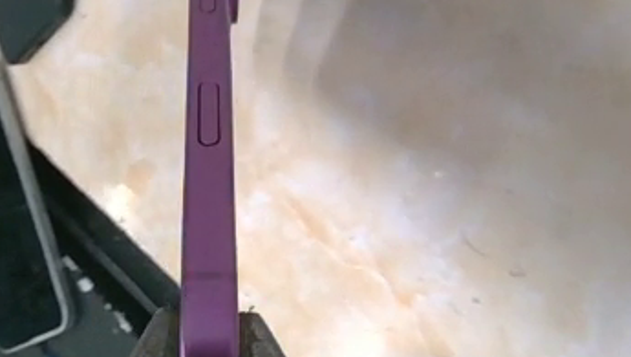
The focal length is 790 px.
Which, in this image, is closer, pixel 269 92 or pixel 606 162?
pixel 606 162

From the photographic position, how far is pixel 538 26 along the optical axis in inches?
7.93

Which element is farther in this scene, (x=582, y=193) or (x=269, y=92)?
(x=269, y=92)

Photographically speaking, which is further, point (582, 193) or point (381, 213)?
point (381, 213)

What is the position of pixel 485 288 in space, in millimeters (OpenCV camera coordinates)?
(46, 31, 223)

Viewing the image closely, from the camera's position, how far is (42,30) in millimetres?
353

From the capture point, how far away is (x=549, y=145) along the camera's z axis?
0.669ft

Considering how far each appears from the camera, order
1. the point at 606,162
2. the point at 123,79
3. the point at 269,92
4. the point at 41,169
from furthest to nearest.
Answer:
the point at 41,169 → the point at 123,79 → the point at 269,92 → the point at 606,162

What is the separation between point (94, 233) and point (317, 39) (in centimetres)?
17.1

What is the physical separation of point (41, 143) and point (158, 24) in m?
0.12

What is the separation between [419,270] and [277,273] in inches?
2.46

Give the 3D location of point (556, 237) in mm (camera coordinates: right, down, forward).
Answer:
(61, 15, 207)

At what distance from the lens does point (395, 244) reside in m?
0.24

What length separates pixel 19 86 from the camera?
1.283ft

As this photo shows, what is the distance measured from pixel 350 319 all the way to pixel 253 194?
0.06 m

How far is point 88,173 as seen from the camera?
0.36 m

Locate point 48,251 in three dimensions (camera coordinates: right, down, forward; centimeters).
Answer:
(-13.3, 3.6, 38.0)

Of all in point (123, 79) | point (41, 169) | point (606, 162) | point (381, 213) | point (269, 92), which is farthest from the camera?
point (41, 169)

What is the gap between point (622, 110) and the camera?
191mm

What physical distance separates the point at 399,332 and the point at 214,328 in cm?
14.8

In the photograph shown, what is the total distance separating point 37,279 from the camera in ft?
1.27

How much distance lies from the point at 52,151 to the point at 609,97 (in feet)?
0.89

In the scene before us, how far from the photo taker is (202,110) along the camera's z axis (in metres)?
0.13
